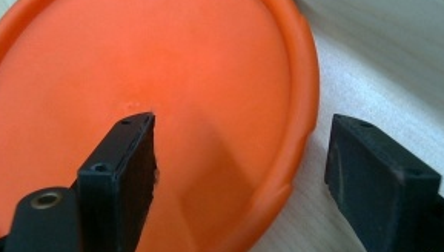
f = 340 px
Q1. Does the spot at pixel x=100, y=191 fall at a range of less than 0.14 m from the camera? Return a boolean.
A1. true

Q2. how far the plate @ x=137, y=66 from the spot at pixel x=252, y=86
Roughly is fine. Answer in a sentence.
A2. My estimate is 0.05 m.

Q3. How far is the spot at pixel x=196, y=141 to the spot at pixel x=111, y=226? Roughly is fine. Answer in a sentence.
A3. It comes to 0.06 m.

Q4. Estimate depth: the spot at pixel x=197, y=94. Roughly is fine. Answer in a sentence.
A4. The spot at pixel x=197, y=94 sits about 0.13 m away.

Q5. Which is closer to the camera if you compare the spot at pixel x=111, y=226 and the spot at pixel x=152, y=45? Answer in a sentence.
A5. That would be the spot at pixel x=111, y=226.

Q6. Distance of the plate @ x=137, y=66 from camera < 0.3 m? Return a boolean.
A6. true

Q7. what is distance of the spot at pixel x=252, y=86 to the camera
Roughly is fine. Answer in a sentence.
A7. It's roughly 0.12 m from the lens.

